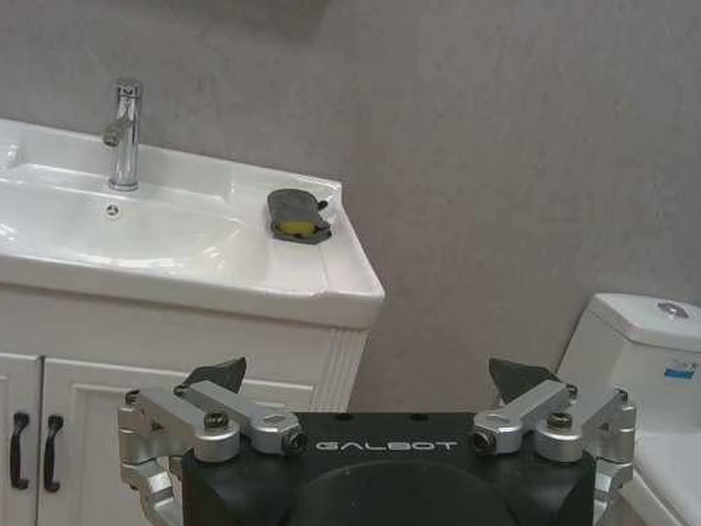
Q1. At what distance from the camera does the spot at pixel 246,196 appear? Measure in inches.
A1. It's about 38.3in away.

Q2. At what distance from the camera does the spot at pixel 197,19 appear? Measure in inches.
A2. It's about 34.7in away.

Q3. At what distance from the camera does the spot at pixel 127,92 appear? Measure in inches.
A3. It's about 32.3in away.

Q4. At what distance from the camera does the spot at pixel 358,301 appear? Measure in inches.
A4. It's about 24.5in away.

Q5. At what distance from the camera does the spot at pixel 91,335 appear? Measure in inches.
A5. It's about 23.2in away.

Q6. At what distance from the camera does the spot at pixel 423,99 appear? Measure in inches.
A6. It's about 39.8in away.

